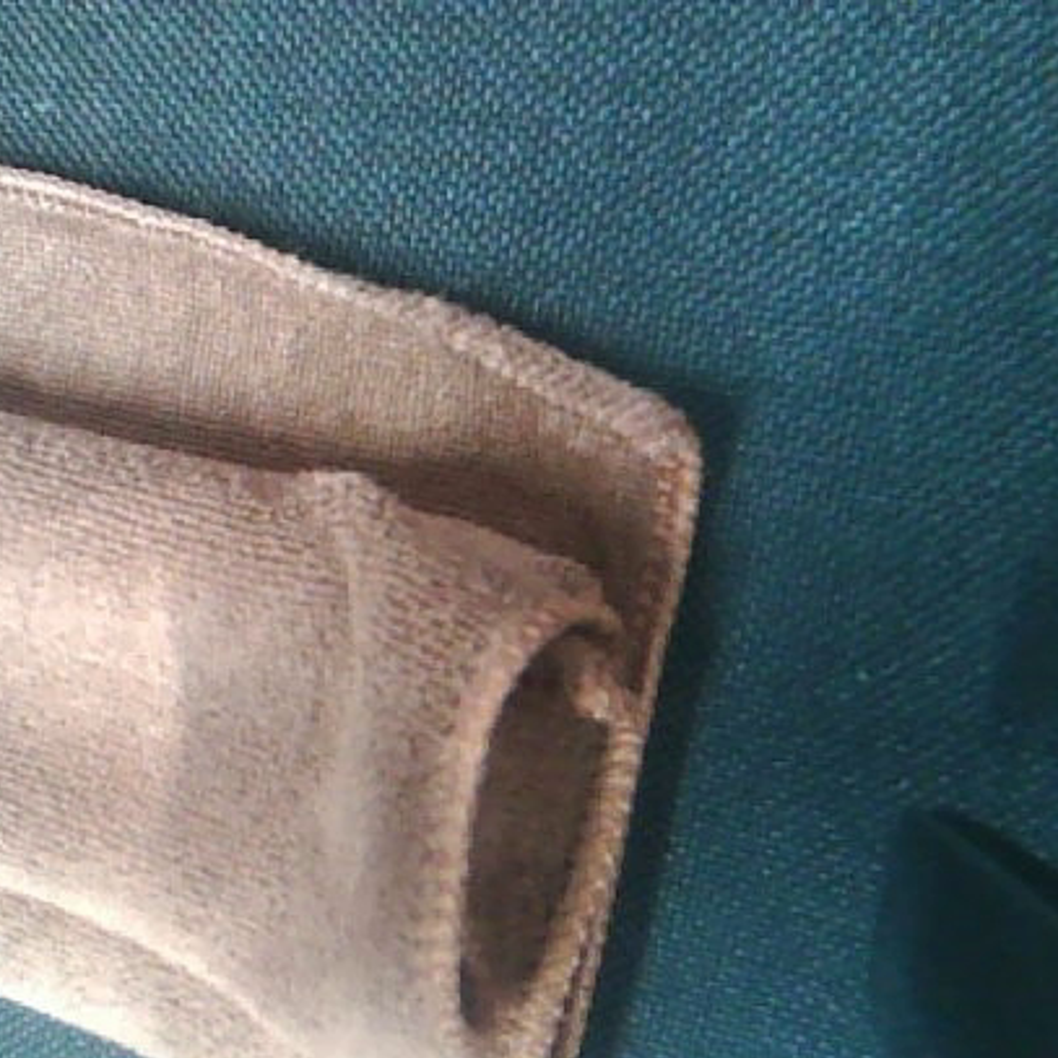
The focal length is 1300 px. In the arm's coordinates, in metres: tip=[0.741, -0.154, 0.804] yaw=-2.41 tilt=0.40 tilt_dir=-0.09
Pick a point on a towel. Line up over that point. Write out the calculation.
Towel: at (89, 648)
Spot straight below the gripper: (406, 910)
Error right in the image ≈ -0.039 m
Error up in the image ≈ 0.021 m
Image right, in the arm's axes = (cos(yaw), sin(yaw)) = (cos(-2.41), sin(-2.41)) = (-0.744, -0.668)
Image up, in the arm's axes = (-sin(yaw), cos(yaw)) = (0.668, -0.744)
Move = error right × image right + error up × image up = -0.039 × (-0.744, -0.668) + 0.021 × (0.668, -0.744) = (0.043, 0.010) m
New position = tip + move = (0.741, -0.154) + (0.043, 0.010) = (0.784, -0.144) m
Distance to move = √(0.043² + 0.010²) = 0.044 m
Lined up before moving (within 0.02 m)? 0.044 ≥ 0.02, so no
